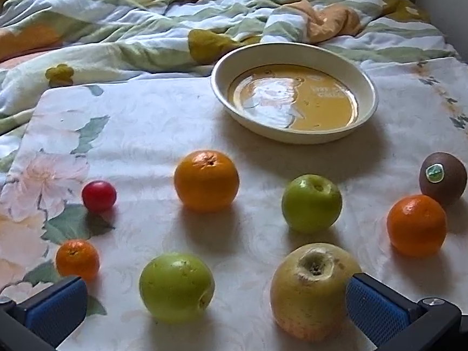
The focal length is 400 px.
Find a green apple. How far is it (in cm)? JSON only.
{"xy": [177, 286], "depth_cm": 25.8}
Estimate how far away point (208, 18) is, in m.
1.029
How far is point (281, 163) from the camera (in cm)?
39.6
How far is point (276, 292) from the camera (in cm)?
26.3
